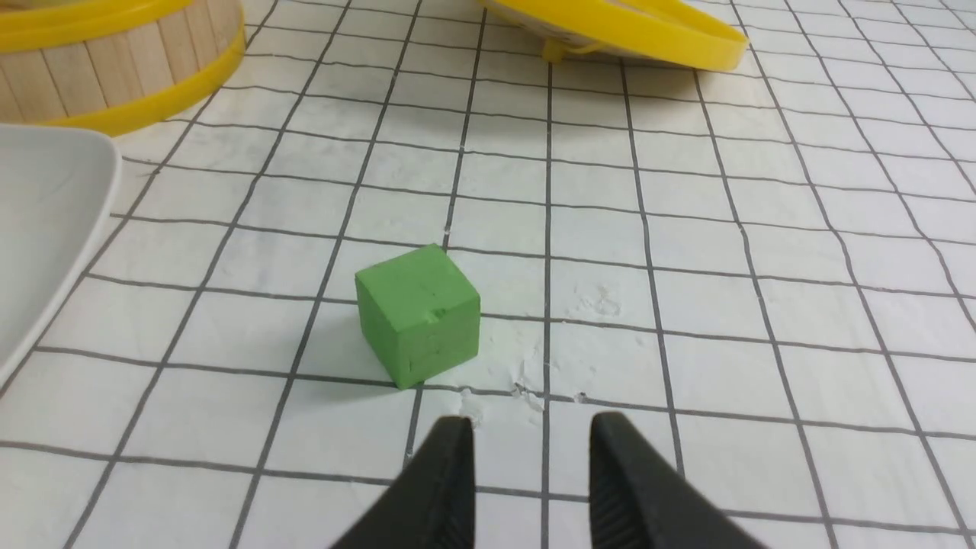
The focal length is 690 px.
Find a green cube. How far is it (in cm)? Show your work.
Location: (418, 313)
Opposite edges: (392, 257), (448, 369)
Size in the image = sqrt((448 - 392)^2 + (369 - 257)^2) = 125 px
True size ≈ 4.8 cm
Distance = focal length * true size / size in the image = 690 * 4.8 / 125 = 26.5 cm
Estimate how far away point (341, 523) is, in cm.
22.3
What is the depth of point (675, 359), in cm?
28.4
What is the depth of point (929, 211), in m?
0.38
